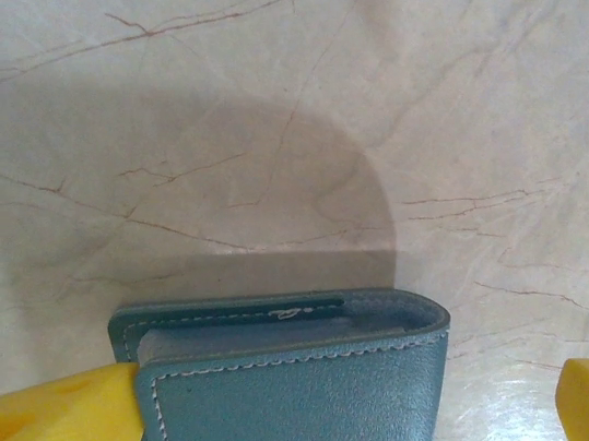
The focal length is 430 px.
L/R of the teal bifold card holder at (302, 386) w.r.t. gripper	left
